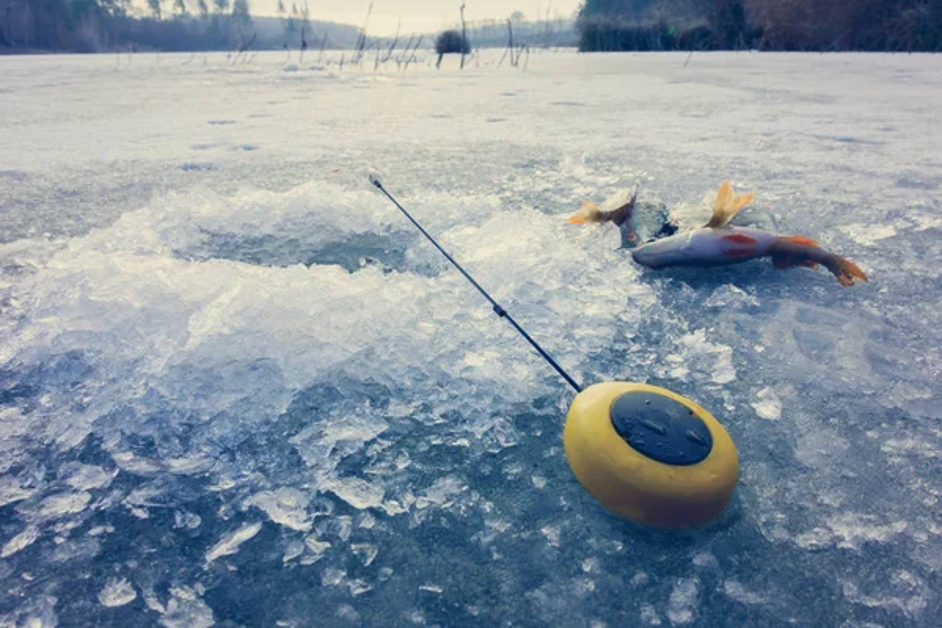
What's the depth to the fishing rod at [636, 441] (millimetres)? No need to be exact. Spell it out. -> two hundred sixty-six millimetres
What's the depth to the point at [200, 463] (millimetres)? No need to be exact. Spell it out. -> three hundred two millimetres
What's the depth to the point at [669, 473] (millimetres)? No need to be exact. Spell it out. -> two hundred fifty-six millimetres
